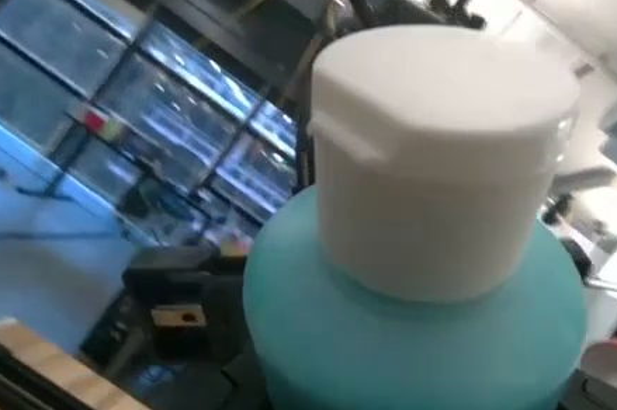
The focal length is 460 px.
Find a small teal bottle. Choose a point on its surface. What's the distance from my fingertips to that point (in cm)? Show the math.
Where the fingertips would meet: pixel (400, 331), depth ≈ 11.0 cm
Small teal bottle: pixel (416, 312), depth ≈ 5.5 cm
Forward = object depth - fingertip depth = 5.5 - 11.0 = -5.5 cm
Right of the fingertips ≈ -0.3 cm
Down from the fingertips ≈ -1.2 cm
Straight-line distance = √(forward² + right² + down²) = √((-5.5)² + (-0.3)² + (-1.2)²) = 5.6 cm
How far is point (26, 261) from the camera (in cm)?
266.4
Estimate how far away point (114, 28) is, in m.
4.106
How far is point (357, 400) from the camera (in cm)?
5.3
